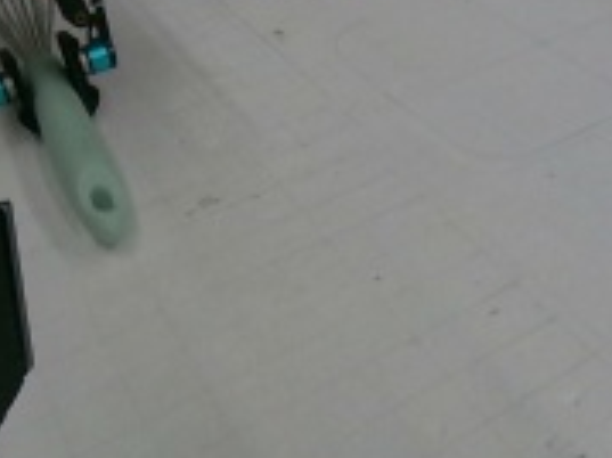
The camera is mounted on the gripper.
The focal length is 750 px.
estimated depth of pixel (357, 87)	379mm
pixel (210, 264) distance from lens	293mm
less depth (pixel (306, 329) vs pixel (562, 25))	Pixel (306, 329)
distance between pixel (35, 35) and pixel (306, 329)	236mm
